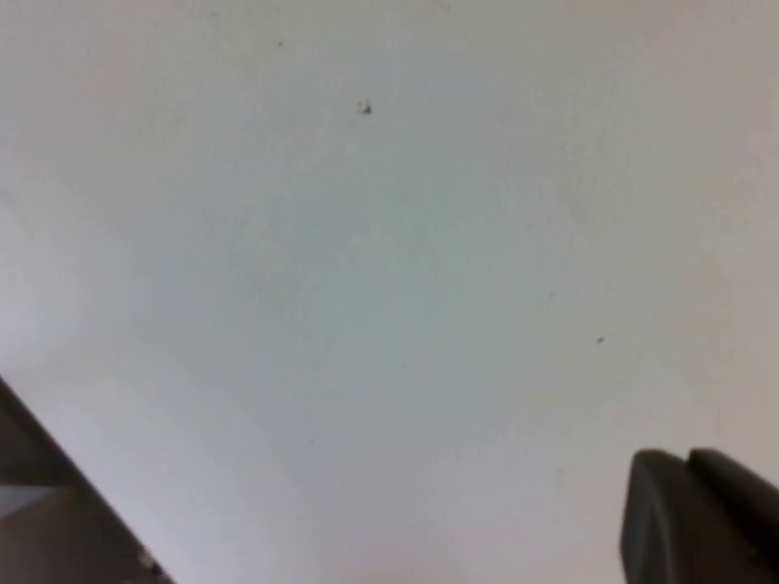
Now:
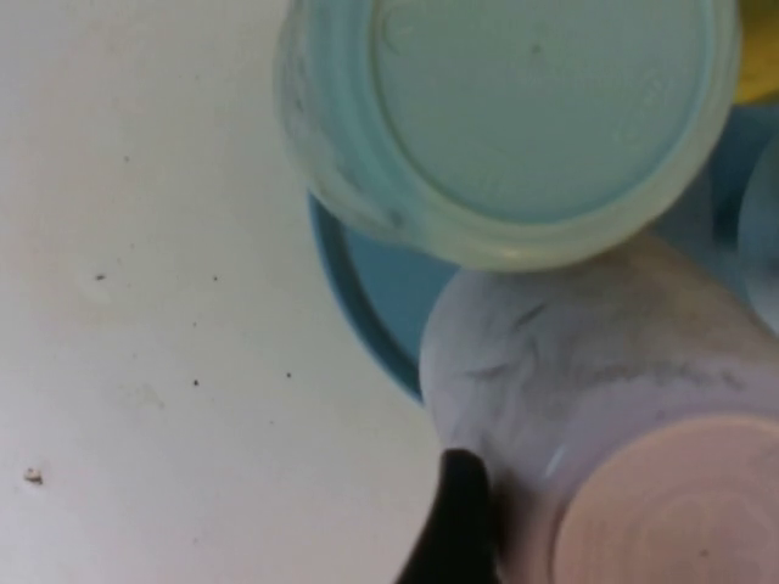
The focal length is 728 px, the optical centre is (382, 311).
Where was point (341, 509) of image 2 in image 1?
[607, 64]
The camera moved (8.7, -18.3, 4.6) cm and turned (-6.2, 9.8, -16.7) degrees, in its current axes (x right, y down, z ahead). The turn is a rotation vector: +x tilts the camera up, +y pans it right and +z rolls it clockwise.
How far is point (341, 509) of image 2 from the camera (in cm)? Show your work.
Match in image 1: (607, 64)
Lens distortion: small
With the camera's turn undone = (607, 64) rotated by (6.2, -9.8, 16.7) degrees = (555, 45)
Parallax in y = 45 - 509 = -464 px
Pixels from centre = 45 - 311 = -266 px
Depth = (focal length * move down - pixels from centre * move ahead) / parallax = (728 * (-18.3) - (-266) * 4.6) / (-464) = (-13322.4 - (-1223.6)) / (-464) = -12098.8 / (-464) = 26.1 cm
